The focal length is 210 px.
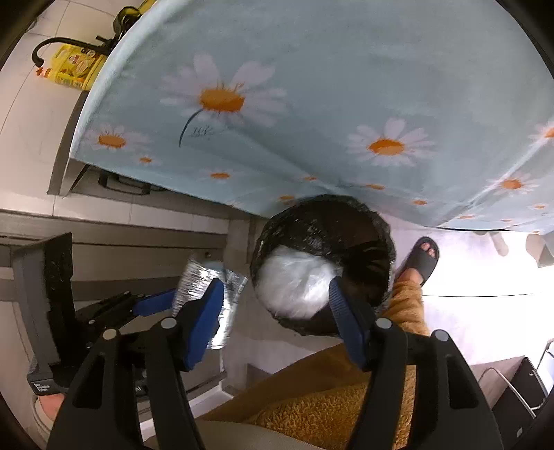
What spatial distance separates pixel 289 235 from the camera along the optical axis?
1.389 ft

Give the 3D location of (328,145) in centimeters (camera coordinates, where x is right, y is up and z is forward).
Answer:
(3.5, 5.4, 12.6)

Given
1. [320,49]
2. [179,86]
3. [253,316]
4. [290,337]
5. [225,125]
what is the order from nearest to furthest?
[320,49] < [179,86] < [225,125] < [290,337] < [253,316]

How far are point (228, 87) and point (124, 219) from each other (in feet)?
2.420

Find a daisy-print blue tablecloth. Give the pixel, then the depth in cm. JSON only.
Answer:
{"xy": [346, 86], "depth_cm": 6.6}

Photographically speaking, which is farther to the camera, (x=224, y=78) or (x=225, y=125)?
(x=225, y=125)

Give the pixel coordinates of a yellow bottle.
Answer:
(71, 69)

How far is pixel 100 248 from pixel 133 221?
0.530 ft

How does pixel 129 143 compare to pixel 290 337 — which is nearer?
pixel 129 143

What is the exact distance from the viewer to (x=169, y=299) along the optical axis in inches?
7.23

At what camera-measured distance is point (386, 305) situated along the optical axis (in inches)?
11.23

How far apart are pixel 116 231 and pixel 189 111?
70.7cm

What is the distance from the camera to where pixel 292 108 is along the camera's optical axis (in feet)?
0.293

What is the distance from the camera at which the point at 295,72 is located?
0.208ft

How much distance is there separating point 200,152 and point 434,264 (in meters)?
0.845

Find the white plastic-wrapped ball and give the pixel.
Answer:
[294,284]

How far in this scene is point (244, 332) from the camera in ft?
3.412

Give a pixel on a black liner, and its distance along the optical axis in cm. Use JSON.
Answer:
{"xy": [350, 228], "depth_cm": 38.8}

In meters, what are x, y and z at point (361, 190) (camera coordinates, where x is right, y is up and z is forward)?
(0.103, 0.046, 0.235)

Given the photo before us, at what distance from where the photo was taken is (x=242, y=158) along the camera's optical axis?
0.175 metres

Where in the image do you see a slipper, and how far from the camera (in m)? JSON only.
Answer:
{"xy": [421, 260], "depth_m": 0.641}

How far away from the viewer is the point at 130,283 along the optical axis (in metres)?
0.646

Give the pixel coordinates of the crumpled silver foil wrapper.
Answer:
[208,280]
